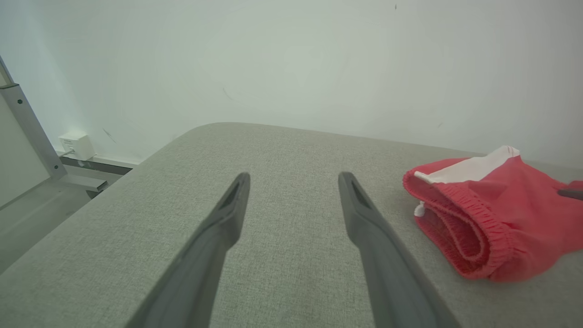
Say which is more distant from the camera: the spot at pixel (189, 94) or the spot at pixel (377, 12). Answer: The spot at pixel (189, 94)
From this vantage point, how far off is the spot at pixel (153, 59)? Say it as you would aloud. Answer: Sixty centimetres
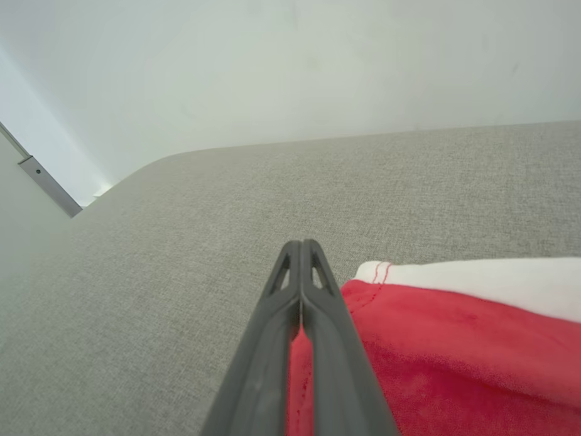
Say which is more distant from the camera: the spot at pixel (129, 17) or the spot at pixel (162, 406). Answer: The spot at pixel (129, 17)
From this vantage point, how far off is the spot at pixel (7, 364)? Say it as you would aloud. Answer: Twenty-four centimetres
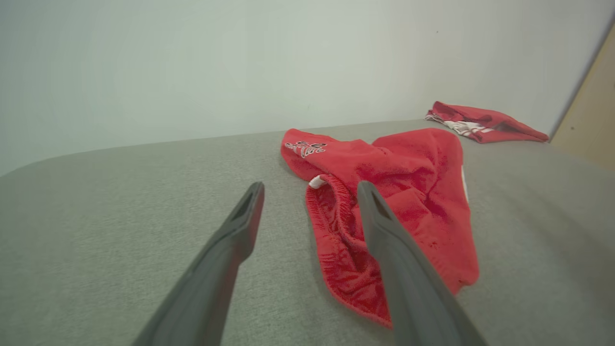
Say which is more distant from the camera: the spot at pixel (565, 233) or the spot at pixel (445, 316). Answer: The spot at pixel (565, 233)
From this vantage point, how far off is the spot at pixel (218, 197)? Say it as you would aloud. Answer: Twenty-seven centimetres
